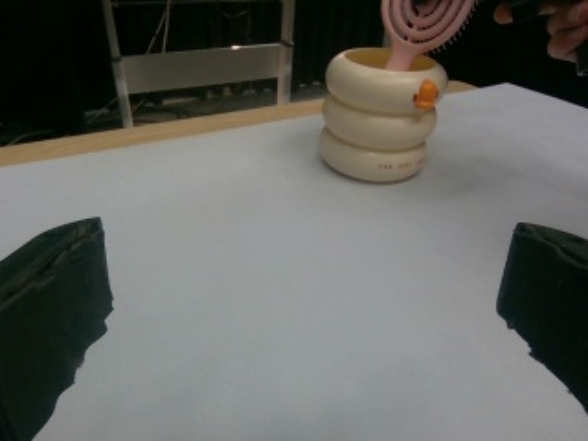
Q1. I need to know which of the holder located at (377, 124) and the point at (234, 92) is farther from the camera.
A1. the point at (234, 92)

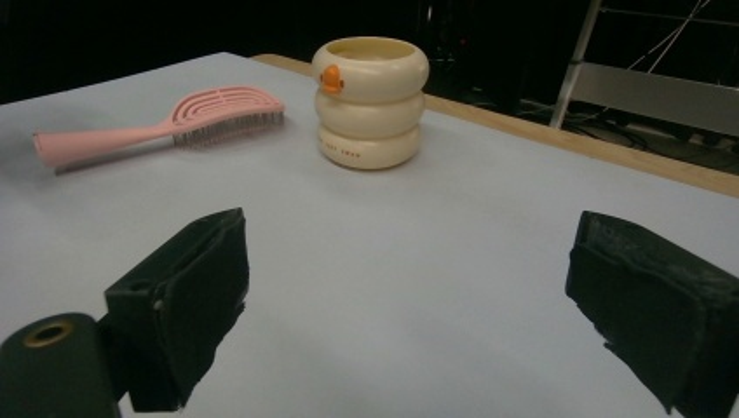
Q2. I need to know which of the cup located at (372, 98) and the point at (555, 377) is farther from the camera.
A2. the cup located at (372, 98)

